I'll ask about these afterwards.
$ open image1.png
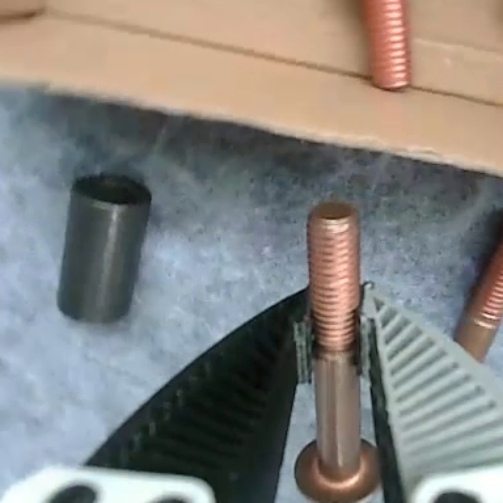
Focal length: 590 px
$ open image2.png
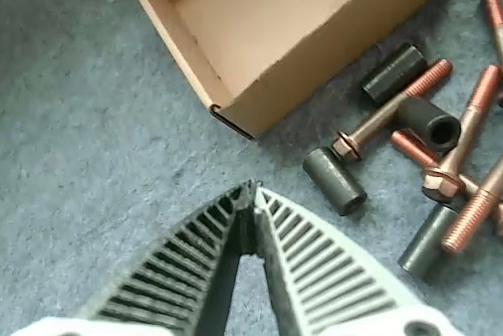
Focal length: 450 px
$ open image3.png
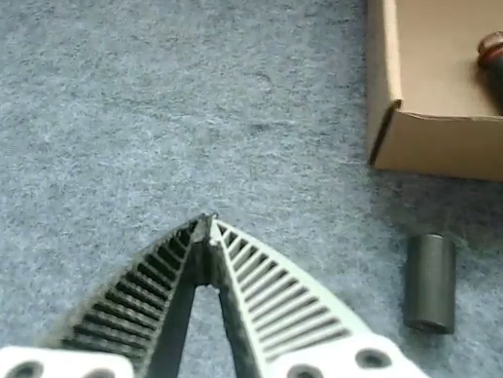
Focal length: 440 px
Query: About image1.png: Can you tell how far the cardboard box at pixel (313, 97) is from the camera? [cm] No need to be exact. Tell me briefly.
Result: About 11 centimeters.
